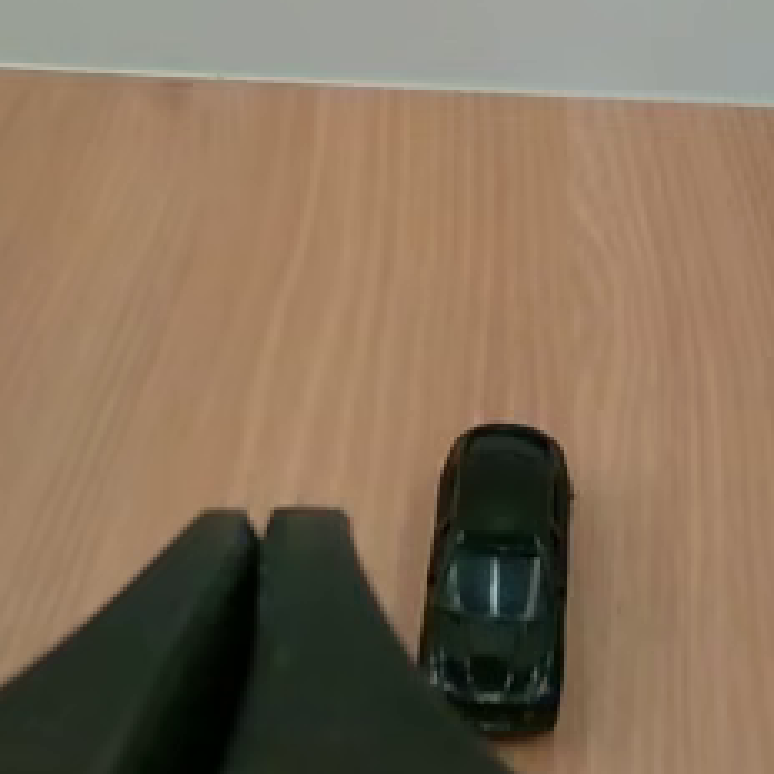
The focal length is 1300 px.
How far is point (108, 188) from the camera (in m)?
0.38
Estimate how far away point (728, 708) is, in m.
0.24
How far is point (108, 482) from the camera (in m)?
0.29
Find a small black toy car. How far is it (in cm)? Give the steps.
Position in the image: (498, 555)
Endpoints: (428, 574), (565, 582)
Apparent size = √((565 − 428)² + (582 − 574)²) = 137 px
Physical size ≈ 2.6 cm
Depth = focal length × physical size / apparent size = 1300 × 2.6 / 137 = 24.7 cm
